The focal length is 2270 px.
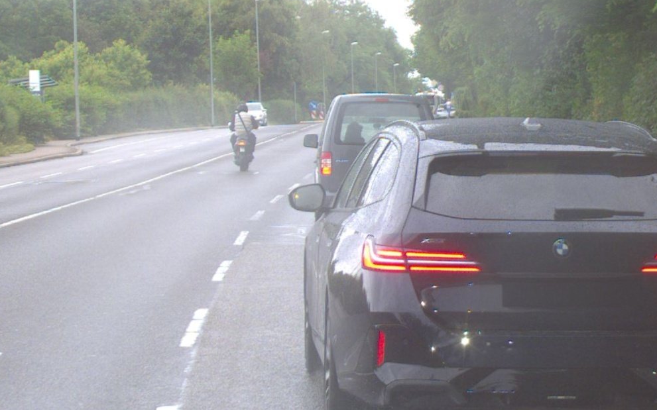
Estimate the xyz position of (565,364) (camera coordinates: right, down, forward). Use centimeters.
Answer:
(95, 64, 914)

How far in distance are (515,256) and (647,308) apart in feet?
1.88

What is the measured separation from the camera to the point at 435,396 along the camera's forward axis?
9107 mm

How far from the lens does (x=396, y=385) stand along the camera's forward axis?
29.2 feet

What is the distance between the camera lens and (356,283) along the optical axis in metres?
9.13

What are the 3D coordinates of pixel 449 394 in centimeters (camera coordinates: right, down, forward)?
(49, 76, 914)

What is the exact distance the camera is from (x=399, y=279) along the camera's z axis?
913 centimetres

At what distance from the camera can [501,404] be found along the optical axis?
29.9 ft

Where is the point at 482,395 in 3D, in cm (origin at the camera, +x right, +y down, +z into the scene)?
(61, 75, 909)

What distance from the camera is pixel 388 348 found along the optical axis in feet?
30.0

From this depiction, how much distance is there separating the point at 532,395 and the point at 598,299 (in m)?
0.47

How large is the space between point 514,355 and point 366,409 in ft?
2.08

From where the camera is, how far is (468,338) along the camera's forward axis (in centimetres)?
915

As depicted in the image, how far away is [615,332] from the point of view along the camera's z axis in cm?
919

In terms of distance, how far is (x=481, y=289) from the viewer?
9.13 meters

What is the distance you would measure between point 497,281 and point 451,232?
269 millimetres

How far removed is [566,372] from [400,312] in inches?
28.0

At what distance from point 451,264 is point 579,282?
52cm
